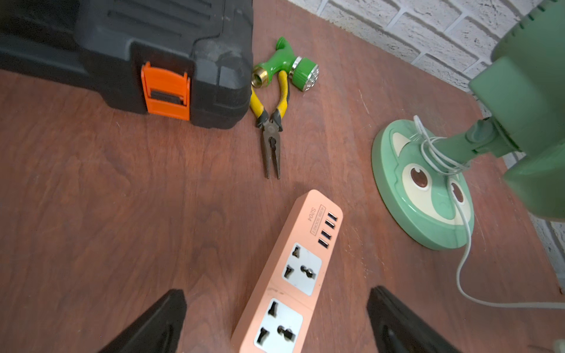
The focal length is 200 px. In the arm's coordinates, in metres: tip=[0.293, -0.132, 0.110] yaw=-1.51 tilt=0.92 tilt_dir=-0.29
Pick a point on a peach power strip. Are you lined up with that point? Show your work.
Peach power strip: pixel (273, 324)
Where the gripper would land if it went straight down: (233, 277)
Gap right in the picture ≈ 0.029 m
Gap up in the picture ≈ -0.031 m
Picture right, in the arm's axes = (cos(yaw), sin(yaw)) = (cos(-1.51), sin(-1.51)) = (0.061, -0.998)
Picture up, in the arm's axes = (-sin(yaw), cos(yaw)) = (0.998, 0.061)
Move = gap right * picture right + gap up * picture up = 0.029 * (0.061, -0.998) + (-0.031) * (0.998, 0.061) = (-0.029, -0.031) m
New position = tip + move = (0.293, -0.132) + (-0.029, -0.031) = (0.264, -0.163) m
Length of the move = sqrt((-0.029)^2 + (-0.031)^2) = 0.042 m
Lined up (within 0.02 m)? 0.042 >= 0.02, so no
